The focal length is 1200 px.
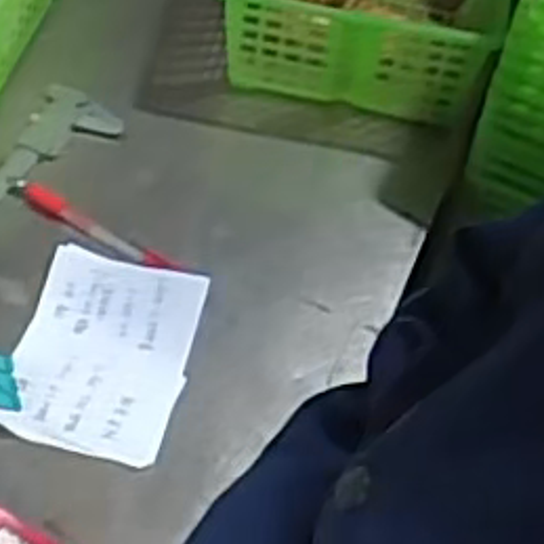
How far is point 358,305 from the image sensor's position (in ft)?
2.73

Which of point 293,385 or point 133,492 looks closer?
point 133,492

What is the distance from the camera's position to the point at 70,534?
706 mm

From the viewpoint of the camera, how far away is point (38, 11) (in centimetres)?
93.2

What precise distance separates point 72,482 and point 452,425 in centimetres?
46.2

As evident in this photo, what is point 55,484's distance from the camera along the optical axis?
2.375 ft

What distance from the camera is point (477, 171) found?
0.91 meters

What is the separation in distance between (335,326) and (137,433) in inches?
6.28

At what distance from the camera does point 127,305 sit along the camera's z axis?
2.621 ft

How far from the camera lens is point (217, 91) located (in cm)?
94.7

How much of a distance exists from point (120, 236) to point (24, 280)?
7.4 cm

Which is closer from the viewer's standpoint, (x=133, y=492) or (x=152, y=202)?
(x=133, y=492)

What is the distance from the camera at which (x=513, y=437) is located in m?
0.29

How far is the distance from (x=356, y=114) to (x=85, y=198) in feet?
0.75

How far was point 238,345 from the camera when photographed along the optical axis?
79.8cm

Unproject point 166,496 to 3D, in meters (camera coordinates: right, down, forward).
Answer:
(-0.063, 0.135, 0.718)

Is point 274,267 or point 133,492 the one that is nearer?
point 133,492

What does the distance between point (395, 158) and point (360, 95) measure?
59 millimetres

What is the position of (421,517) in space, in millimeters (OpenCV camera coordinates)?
(36, 60, 296)

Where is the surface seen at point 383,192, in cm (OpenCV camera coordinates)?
(8.1, -5.9, 89.8)

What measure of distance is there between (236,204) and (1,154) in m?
0.18
